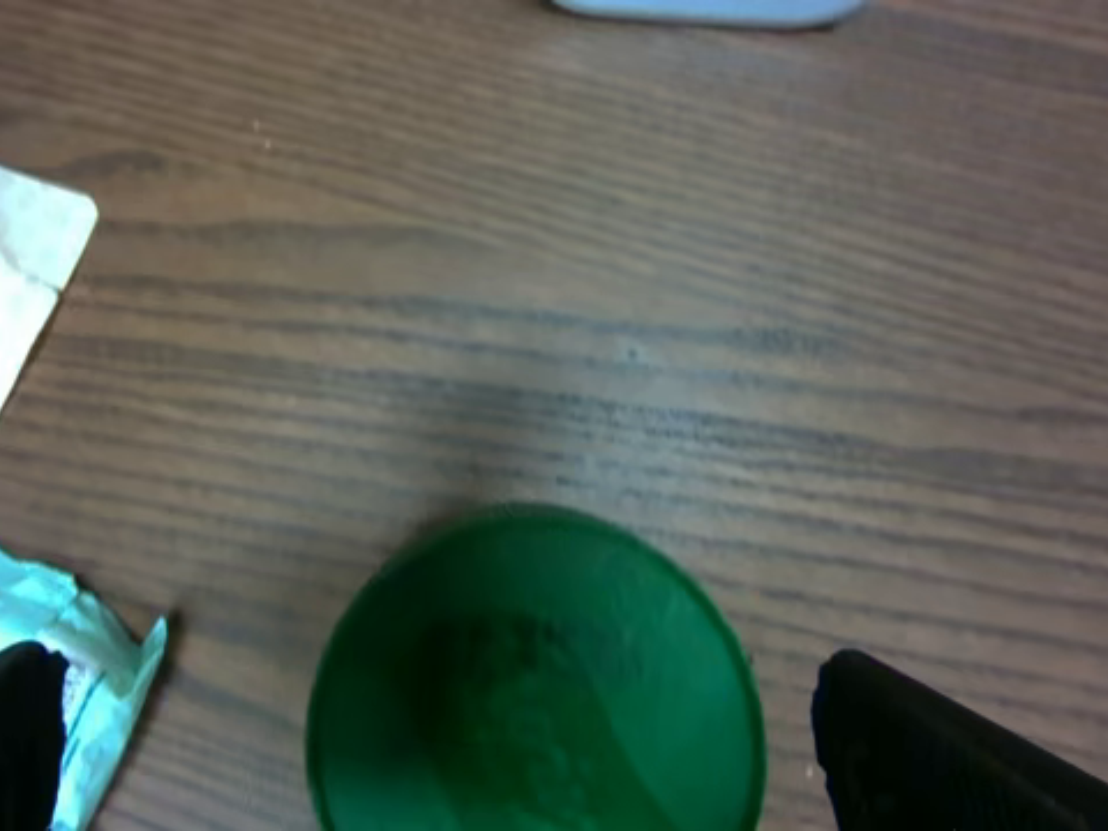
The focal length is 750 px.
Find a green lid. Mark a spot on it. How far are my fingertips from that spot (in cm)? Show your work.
Where the fingertips would meet: at (455, 686), depth ≈ 9.5 cm
Green lid: at (534, 700), depth ≈ 10.6 cm
Ahead = object depth - fingertip depth = 10.6 - 9.5 = 1.1 cm
Right of the fingertips ≈ 1.1 cm
Down from the fingertips ≈ 0.6 cm
Total distance = √(ahead² + right² + down²) = √(1.1² + 1.1² + 0.6²) = 1.7 cm
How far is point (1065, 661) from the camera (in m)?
0.182
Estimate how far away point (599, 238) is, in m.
0.199
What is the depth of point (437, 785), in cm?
10.5
